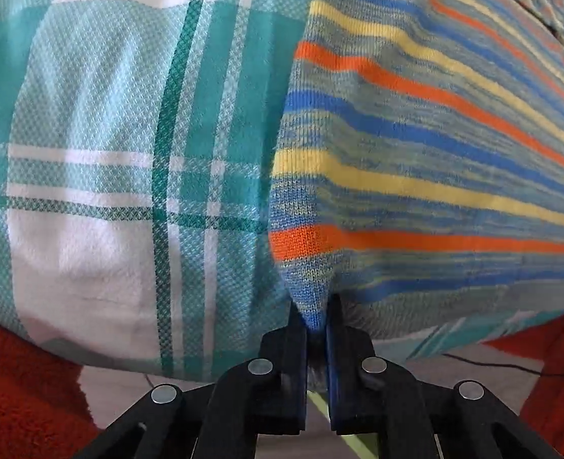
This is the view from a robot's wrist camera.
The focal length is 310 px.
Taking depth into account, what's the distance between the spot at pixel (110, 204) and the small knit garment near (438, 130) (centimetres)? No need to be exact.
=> 15 centimetres
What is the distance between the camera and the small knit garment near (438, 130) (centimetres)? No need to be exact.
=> 14 centimetres
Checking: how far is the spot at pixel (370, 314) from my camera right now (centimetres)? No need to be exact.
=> 13 centimetres
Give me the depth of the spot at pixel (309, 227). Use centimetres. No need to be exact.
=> 11 centimetres
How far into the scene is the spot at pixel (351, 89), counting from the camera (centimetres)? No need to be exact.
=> 12 centimetres
